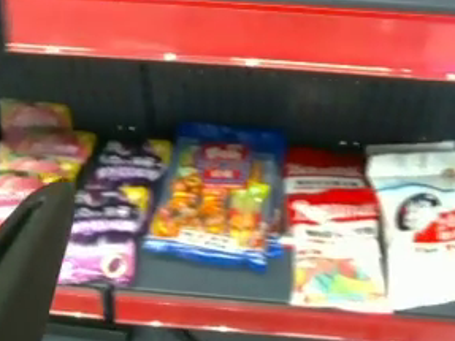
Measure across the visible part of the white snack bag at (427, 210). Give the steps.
Physical size: about 20.9 cm
Endpoints: (418, 153), (443, 303)
Size in pixels = sqrt((443 - 418)^2 + (303 - 153)^2) = 152 px
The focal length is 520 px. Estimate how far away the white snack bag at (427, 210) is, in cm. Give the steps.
Distance = focal length * physical size / size in pixels = 520 * 20.9 / 152 = 71.5 cm
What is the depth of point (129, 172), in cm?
75.4
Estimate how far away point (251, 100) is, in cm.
76.7
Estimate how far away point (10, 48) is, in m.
0.351
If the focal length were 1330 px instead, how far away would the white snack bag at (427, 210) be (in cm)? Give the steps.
Distance = focal length * physical size / size in pixels = 1330 * 20.9 / 152 = 182.9 cm
